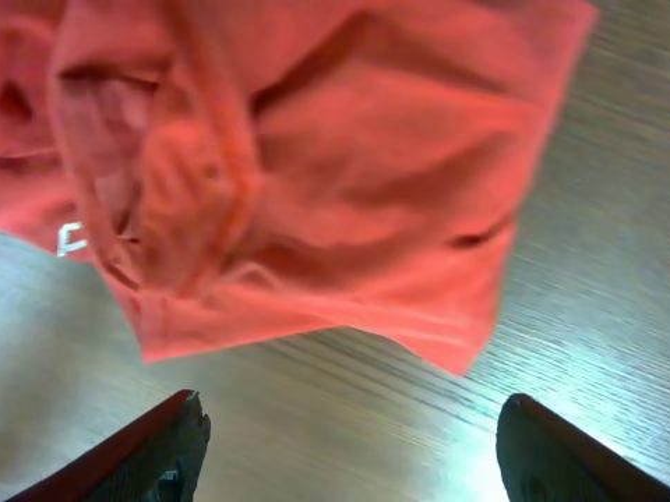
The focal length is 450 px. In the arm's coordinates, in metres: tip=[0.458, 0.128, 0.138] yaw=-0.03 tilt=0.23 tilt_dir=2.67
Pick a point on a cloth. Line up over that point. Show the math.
Cloth: at (268, 152)
Where the gripper would land: (410, 236)
Offset right in the image ≈ -0.069 m
Offset up in the image ≈ 0.038 m
Image right, in the arm's axes = (cos(yaw), sin(yaw)) = (cos(-0.03), sin(-0.03)) = (1.000, -0.030)
Image up, in the arm's axes = (-sin(yaw), cos(yaw)) = (0.030, 1.000)
Move = offset right × image right + offset up × image up = -0.069 × (1.000, -0.030) + 0.038 × (0.030, 1.000) = (-0.068, 0.040) m
Target = tip + move = (0.458, 0.128) + (-0.068, 0.040) = (0.390, 0.168) m
Length of the move = √((-0.068)² + 0.040²) = 0.079 m
Lined up to begin with (within 0.02 m)? 0.079 ≥ 0.02, so no
